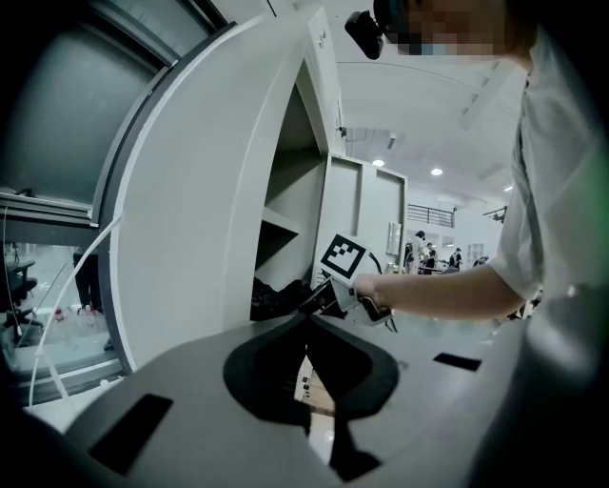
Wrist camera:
- the surface at (396, 226) further than 10 inches from cam
Yes or no?
- Yes.
- Check: the umbrella near (280, 296) nearer than 5.1 inches to camera? Yes or no?
- No.
- How much distance separates the camera from the surface at (233, 123) in inches? Roughly is fine. Spell it out.
- Three inches.
